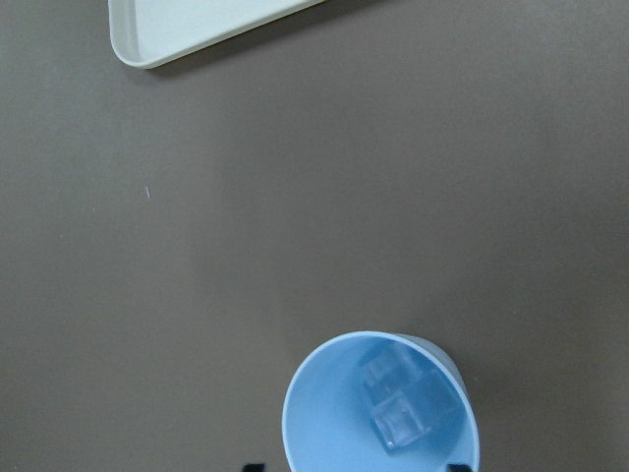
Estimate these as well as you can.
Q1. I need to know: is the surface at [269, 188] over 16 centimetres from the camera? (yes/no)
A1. yes

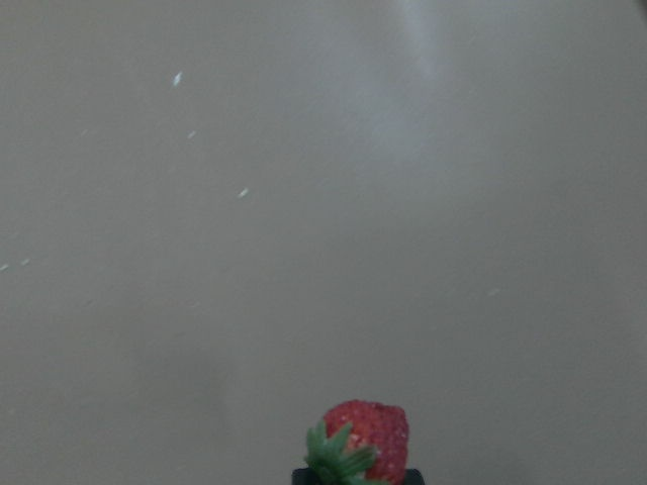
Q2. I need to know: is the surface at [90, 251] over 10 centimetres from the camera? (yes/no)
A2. yes

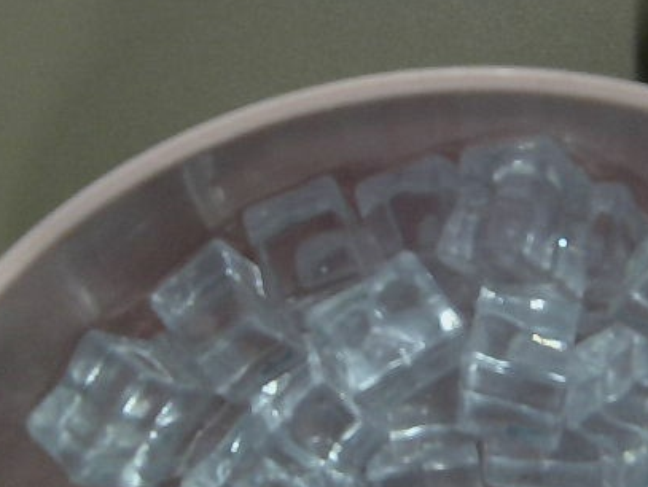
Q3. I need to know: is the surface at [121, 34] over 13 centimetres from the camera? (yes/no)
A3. yes

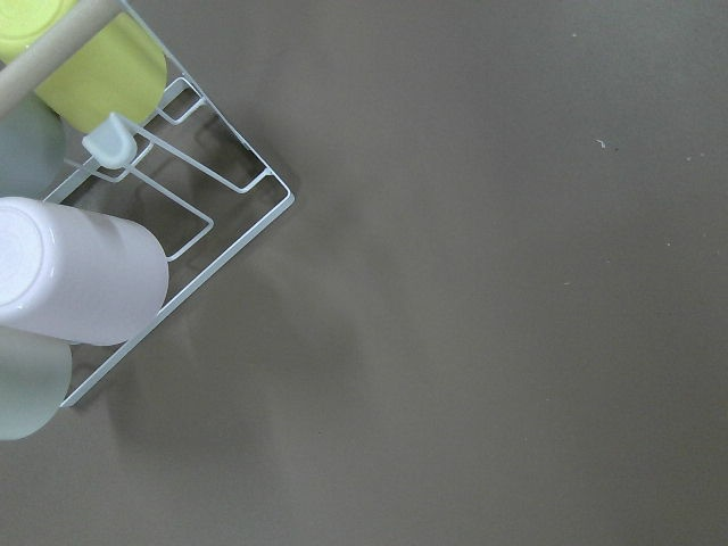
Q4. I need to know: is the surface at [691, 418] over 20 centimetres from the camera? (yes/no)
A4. yes

